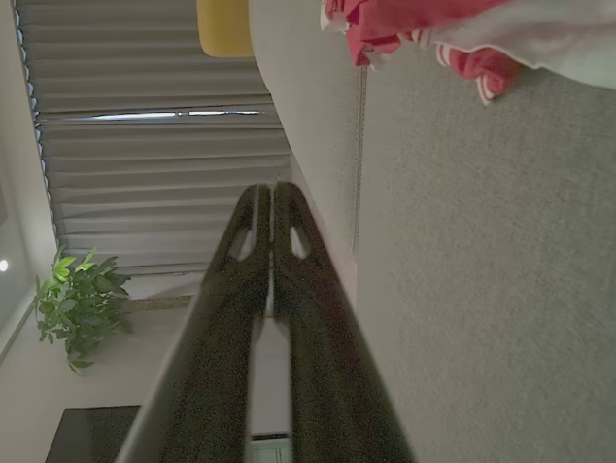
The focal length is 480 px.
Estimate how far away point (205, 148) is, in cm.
386.7
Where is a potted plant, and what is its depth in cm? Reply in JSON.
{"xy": [82, 301], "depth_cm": 327.4}
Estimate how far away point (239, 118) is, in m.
3.80
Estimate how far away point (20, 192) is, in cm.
383.0
